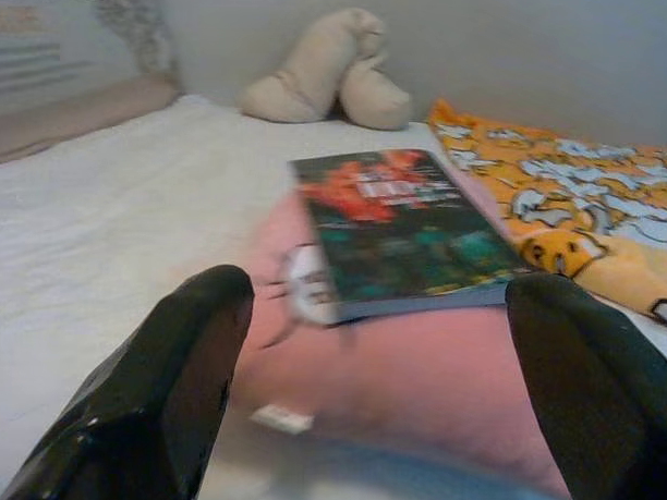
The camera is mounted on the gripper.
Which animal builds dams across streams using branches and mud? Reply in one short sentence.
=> Beavers build dams from branches and mud.
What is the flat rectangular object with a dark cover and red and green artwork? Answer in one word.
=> Book
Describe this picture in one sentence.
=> A dark-covered book with red and green artwork rests on a pink cushion on a white bed, with the black fingers of a gripper in the foreground and a beige stuffed item and an orange patterned cloth behind.
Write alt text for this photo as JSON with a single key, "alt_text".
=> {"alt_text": "A gripper's two black fingers in front of a pink cushion with a book lying on top, on a white bed"}
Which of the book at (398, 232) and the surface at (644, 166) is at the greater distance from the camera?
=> the surface at (644, 166)
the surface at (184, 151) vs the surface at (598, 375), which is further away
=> the surface at (184, 151)
